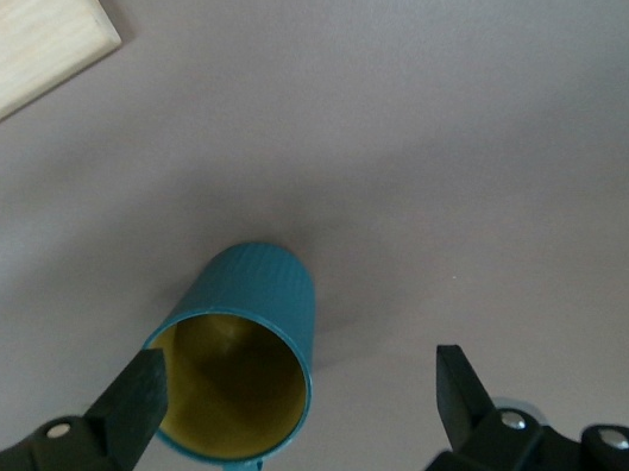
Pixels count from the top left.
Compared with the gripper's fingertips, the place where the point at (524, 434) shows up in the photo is lower.
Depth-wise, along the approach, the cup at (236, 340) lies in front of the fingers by 13 cm.
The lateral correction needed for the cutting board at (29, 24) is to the left.
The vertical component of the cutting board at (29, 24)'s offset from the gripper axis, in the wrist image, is 14 cm up.
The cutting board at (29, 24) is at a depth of 26 cm.
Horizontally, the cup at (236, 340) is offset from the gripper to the left.
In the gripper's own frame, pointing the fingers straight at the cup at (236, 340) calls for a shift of 5 cm left and 5 cm down.
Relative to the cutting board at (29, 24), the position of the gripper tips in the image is lower.
